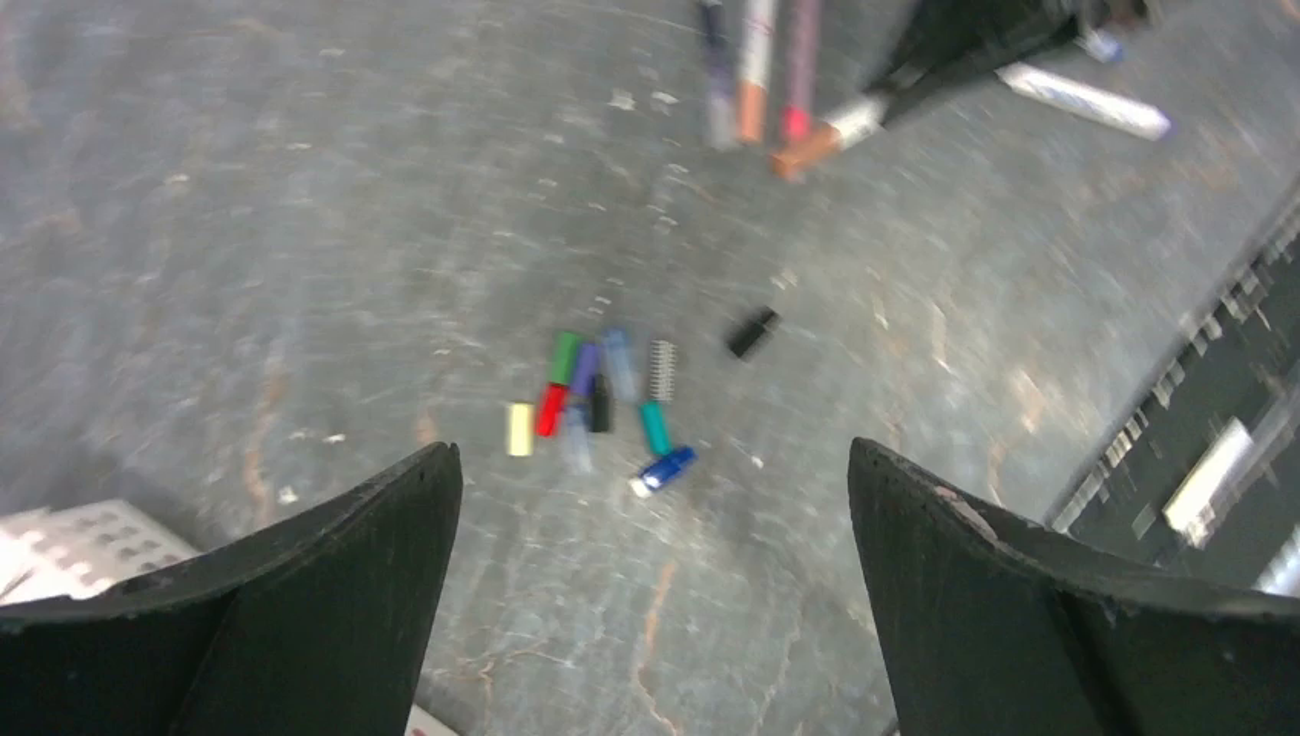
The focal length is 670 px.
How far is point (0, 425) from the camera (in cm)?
41.1
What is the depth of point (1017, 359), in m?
0.388
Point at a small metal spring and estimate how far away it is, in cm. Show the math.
Position in the image: (661, 387)
Edges: (662, 341), (662, 402)
Size in pixels = 402 - 341 = 61 px
Actual size ≈ 3.6 cm
Depth = focal length * actual size / size in pixels = 670 * 3.6 / 61 = 39.5 cm
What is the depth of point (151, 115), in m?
0.401
